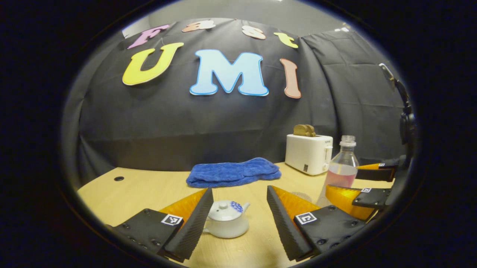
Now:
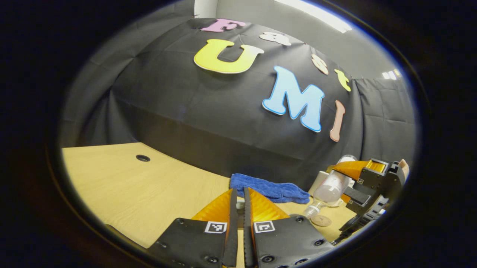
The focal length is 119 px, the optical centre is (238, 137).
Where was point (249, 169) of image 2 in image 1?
[206, 157]
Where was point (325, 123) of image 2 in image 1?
[273, 84]
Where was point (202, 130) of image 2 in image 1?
[150, 138]
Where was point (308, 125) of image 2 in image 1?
[250, 93]
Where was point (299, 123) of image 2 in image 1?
[239, 94]
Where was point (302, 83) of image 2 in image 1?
[231, 56]
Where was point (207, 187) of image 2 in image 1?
[167, 186]
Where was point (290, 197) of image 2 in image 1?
[254, 176]
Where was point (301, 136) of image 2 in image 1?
[247, 106]
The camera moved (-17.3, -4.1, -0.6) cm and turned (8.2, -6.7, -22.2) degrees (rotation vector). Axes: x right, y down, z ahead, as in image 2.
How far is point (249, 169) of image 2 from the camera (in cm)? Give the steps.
In image 1: (206, 157)
Lens distortion: too large to triangulate
Depth ≈ 51.9 cm
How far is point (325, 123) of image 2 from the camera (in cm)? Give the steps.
In image 1: (273, 84)
Lens distortion: too large to triangulate
Depth ≈ 56.2 cm
